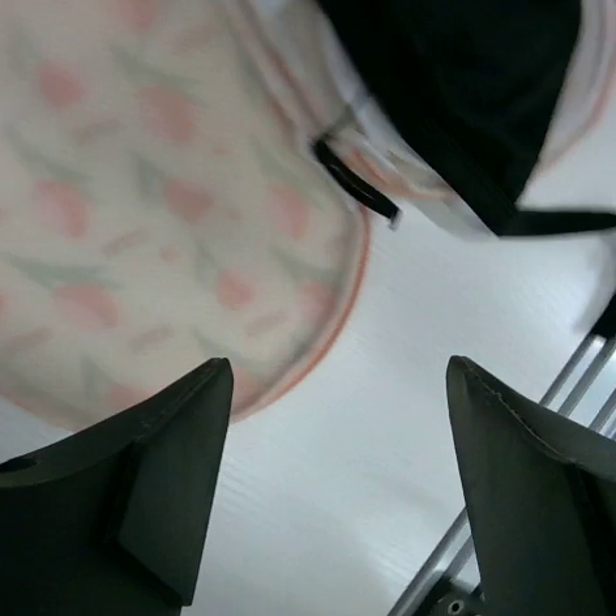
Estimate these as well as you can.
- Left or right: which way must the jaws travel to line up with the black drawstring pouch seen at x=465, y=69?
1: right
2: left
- 1
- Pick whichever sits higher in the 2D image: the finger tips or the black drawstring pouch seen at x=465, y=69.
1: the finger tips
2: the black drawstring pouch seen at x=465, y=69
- 2
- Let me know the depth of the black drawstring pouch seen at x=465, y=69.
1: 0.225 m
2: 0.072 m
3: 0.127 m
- 1
